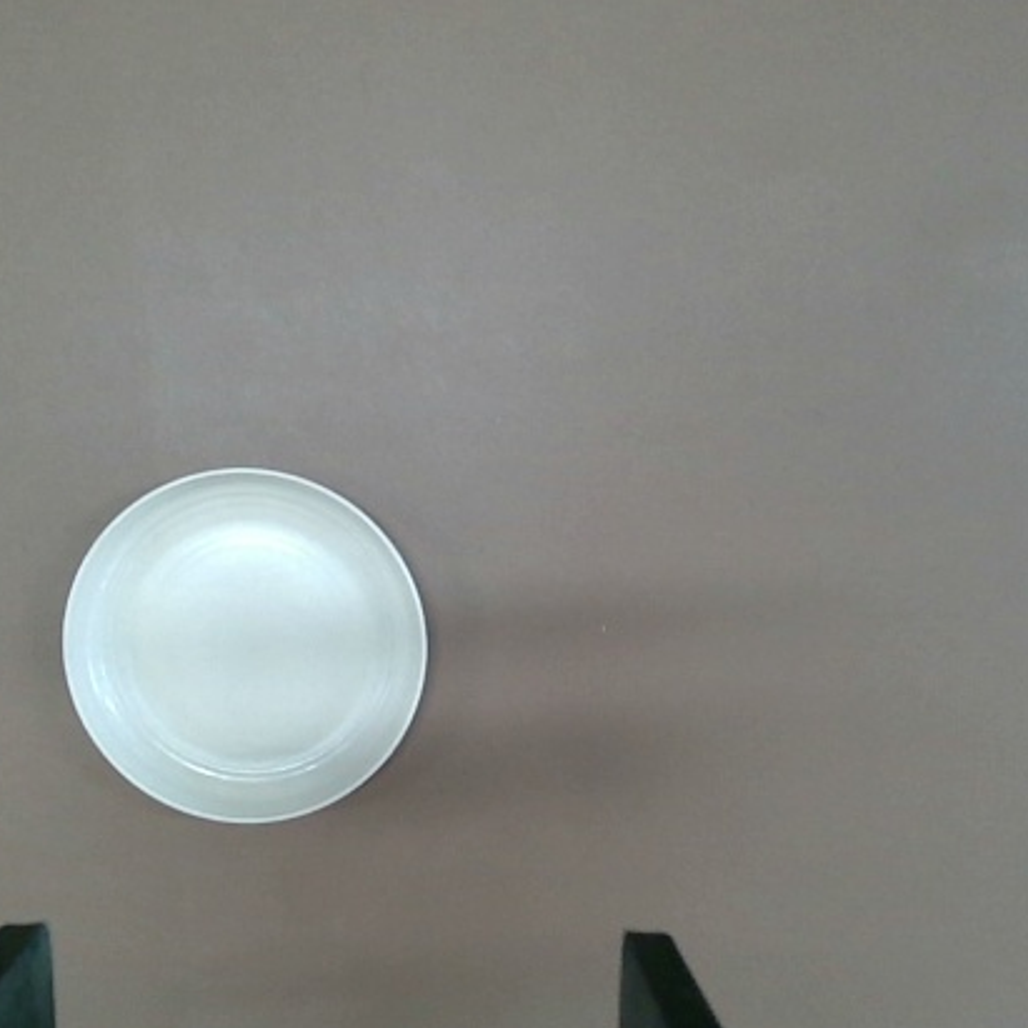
how wide would u say the beige plate is
In centimetres, please.
19.8
Please report the distance between the lens and the brown table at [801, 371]. In centimetres, please.
53.5
